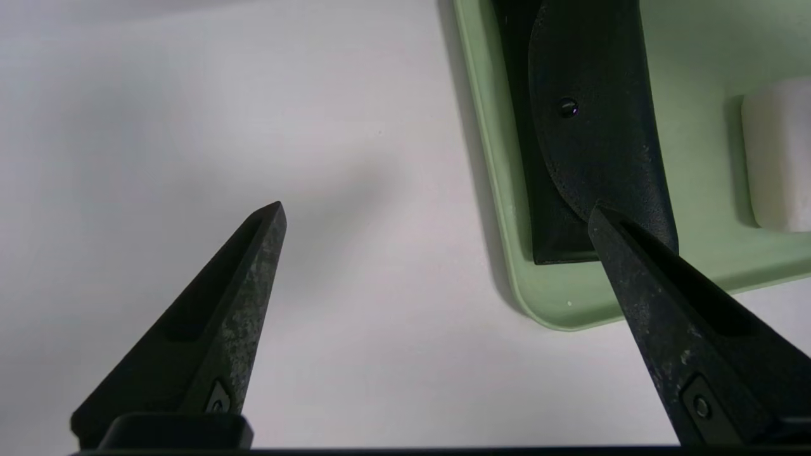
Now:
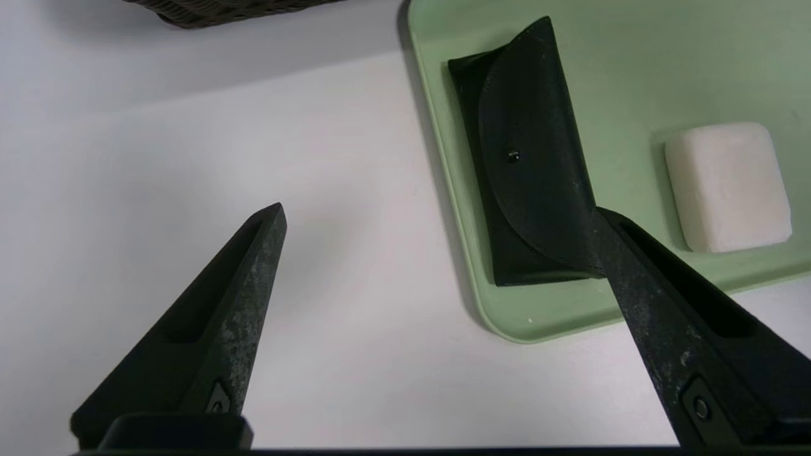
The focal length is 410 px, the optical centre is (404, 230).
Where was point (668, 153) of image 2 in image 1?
[746, 110]
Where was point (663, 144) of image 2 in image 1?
[740, 99]
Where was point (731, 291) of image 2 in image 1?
[800, 275]
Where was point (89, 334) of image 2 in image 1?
[50, 312]
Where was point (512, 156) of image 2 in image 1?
[567, 108]
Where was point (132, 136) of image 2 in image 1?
[87, 68]
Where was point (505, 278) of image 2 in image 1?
[546, 256]
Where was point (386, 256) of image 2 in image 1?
[405, 225]
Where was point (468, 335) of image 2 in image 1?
[498, 319]
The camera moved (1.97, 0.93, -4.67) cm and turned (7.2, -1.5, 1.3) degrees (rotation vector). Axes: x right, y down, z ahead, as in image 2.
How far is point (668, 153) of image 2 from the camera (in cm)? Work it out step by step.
Same point in image 1: (746, 110)
Lens distortion: small
Without the rotation = (746, 110) rotated by (-7.2, 1.5, -1.3) degrees = (752, 155)
Parallax in x = 752 - 668 = 84 px
Pixels from centre = 752 - 404 = 348 px
Depth = (focal length · move right - pixels from centre · move ahead) / parallax = (410 · 1.97 - 348 · (-4.67)) / 84 = (807.7 - (-1625.16)) / 84 = 2432.86 / 84 = 29.0 cm
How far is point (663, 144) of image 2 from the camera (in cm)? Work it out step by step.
Same point in image 1: (740, 99)
Lens distortion: small
Without the rotation = (740, 99) rotated by (-7.2, 1.5, -1.3) degrees = (744, 144)
Parallax in x = 744 - 663 = 81 px
Pixels from centre = 744 - 404 = 340 px
Depth = (focal length · move right - pixels from centre · move ahead) / parallax = (410 · 1.97 - 340 · (-4.67)) / 81 = (807.7 - (-1587.8)) / 81 = 2395.5 / 81 = 29.6 cm
